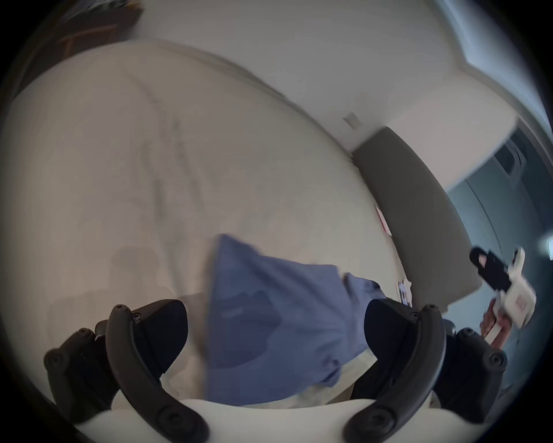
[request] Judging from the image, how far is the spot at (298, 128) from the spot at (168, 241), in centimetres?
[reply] Somewhere around 74.7cm.
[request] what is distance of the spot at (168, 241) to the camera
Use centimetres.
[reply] That's 14.5cm.
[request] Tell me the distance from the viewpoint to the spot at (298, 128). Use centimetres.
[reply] 69.1cm from the camera.
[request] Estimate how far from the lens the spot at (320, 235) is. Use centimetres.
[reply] About 33.3cm from the camera.
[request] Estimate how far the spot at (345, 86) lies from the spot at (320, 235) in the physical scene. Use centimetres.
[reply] roughly 132.5cm
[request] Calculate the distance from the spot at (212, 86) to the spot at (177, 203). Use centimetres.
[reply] Straight line: 51.7cm.
